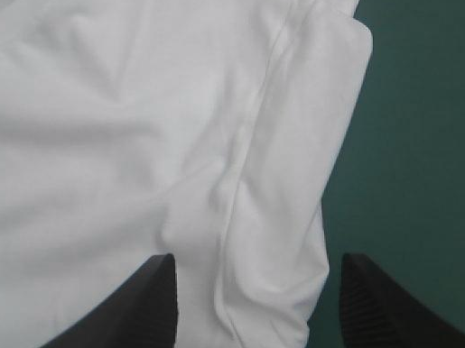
What's the depth of the sleeve at (274, 275) in this frame? Use cm. Roughly is fine.
Maybe 26 centimeters.
Compute the x-y correction (end-effector frame, no approach) needed to point the gripper at the T-shirt at (152, 114). Use cm. Roughly is fine.
Needs 6 centimeters to the left and 0 centimeters up to point at the T-shirt at (152, 114).
Along the tool's pointing axis, how far past the tip is the T-shirt at (152, 114)? Use cm. Roughly is fine.
Approximately 18 centimeters.
Sighting down the gripper, is the sleeve at (274, 275) within 3.9 centimeters of that line? Yes or no?
No.
